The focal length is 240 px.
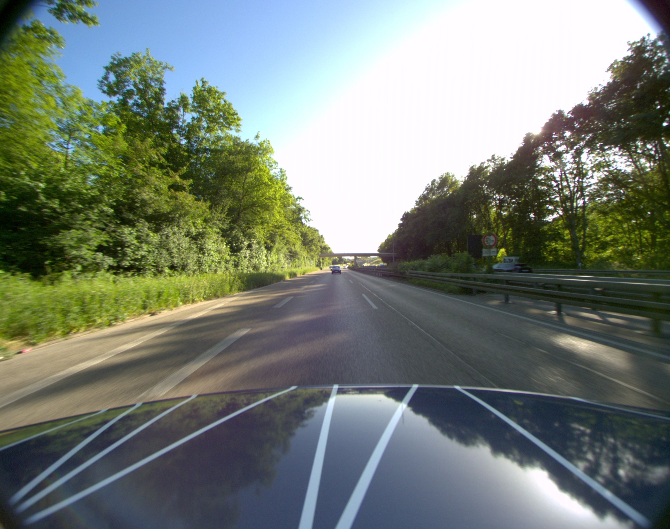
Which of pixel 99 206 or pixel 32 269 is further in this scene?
pixel 99 206

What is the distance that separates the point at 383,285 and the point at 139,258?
49.2 ft

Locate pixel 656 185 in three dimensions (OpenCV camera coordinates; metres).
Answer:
(31.53, -8.00, 23.15)

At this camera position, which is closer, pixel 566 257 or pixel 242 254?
pixel 242 254

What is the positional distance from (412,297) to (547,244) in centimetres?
3064

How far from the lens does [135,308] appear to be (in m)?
7.47

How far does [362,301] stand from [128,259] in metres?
10.9

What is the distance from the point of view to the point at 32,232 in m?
9.19

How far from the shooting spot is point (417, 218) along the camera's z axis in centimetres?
5090

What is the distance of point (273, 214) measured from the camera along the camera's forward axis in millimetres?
31001

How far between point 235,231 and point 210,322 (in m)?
19.2

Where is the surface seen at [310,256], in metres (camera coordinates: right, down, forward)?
(-7.13, -3.04, 65.74)

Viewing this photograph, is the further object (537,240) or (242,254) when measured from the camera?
(537,240)

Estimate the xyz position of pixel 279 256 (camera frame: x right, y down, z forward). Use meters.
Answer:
(-9.17, -1.73, 37.86)

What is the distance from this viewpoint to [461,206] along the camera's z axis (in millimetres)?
39528

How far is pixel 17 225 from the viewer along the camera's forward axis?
9056mm

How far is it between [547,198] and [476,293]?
109 feet

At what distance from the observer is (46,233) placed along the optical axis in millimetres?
9003

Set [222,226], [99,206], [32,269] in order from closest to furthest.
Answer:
[32,269] < [99,206] < [222,226]

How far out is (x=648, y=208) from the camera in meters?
21.5

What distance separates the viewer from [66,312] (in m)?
6.01

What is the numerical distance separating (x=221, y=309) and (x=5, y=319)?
16.4ft

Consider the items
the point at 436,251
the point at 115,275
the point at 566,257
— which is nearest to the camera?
the point at 115,275
